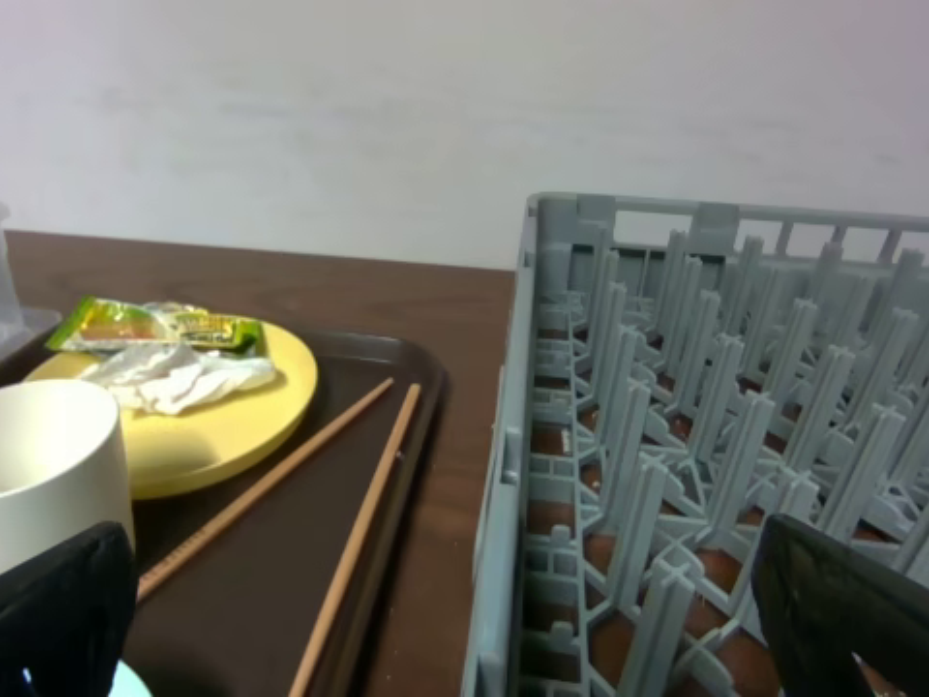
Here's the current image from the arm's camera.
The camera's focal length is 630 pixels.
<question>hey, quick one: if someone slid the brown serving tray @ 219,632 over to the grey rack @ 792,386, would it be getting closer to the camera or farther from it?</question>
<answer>farther</answer>
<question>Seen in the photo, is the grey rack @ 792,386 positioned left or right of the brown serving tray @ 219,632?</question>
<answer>right</answer>
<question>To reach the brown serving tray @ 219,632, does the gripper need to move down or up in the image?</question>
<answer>down</answer>
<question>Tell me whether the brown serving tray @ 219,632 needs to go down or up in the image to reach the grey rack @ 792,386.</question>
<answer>up</answer>
